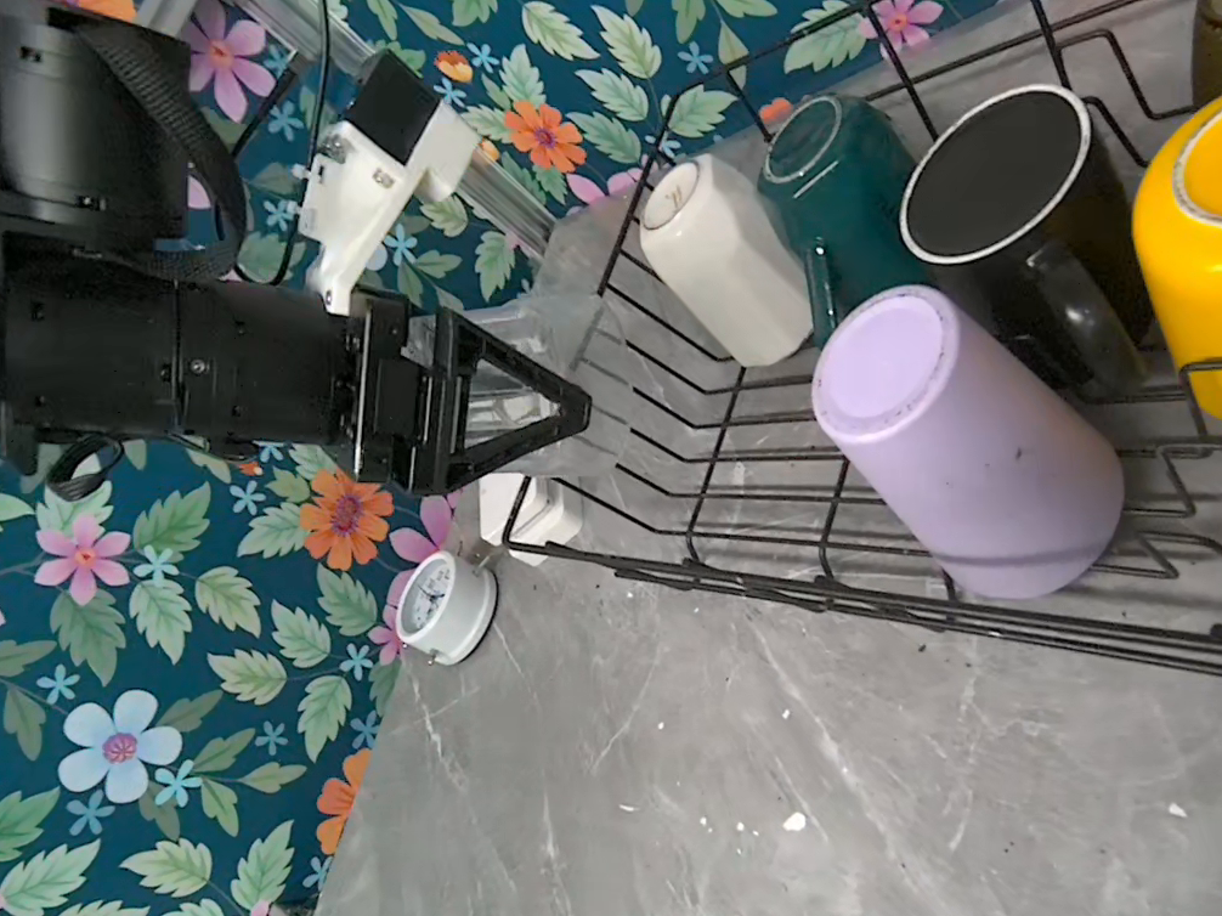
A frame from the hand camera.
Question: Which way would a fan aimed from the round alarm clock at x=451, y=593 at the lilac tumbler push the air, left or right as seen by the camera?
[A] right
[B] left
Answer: [A] right

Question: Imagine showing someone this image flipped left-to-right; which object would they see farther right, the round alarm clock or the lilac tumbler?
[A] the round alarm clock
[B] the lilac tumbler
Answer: [A] the round alarm clock

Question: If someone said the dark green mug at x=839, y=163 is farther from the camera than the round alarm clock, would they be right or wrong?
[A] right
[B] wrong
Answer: [B] wrong

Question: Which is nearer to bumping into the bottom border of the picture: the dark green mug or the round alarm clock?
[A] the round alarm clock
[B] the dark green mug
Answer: [A] the round alarm clock

